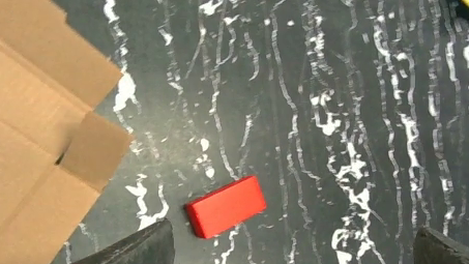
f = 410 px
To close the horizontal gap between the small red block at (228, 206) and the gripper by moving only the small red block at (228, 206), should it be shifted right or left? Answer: right
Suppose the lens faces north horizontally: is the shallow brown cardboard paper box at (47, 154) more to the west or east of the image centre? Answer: west
